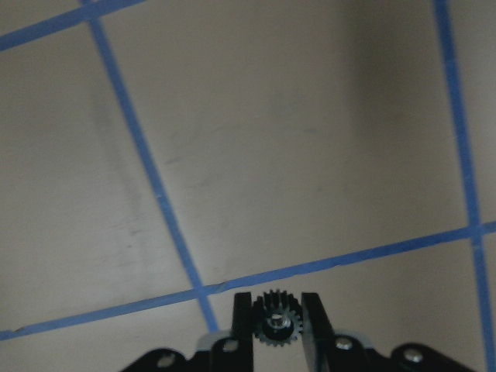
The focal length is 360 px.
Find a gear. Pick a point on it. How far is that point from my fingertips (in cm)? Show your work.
Where the fingertips would meet: pixel (276, 318), depth ≈ 16.0 cm
Gear: pixel (276, 309), depth ≈ 15.6 cm
Forward = object depth - fingertip depth = 15.6 - 16.0 = -0.4 cm
Right of the fingertips ≈ -0.1 cm
Down from the fingertips ≈ -0.5 cm
Distance = √(forward² + right² + down²) = √((-0.4)² + (-0.1)² + (-0.5)²) = 0.6 cm
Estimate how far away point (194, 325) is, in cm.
32.9
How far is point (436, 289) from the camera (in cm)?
30.8
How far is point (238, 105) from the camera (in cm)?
26.9
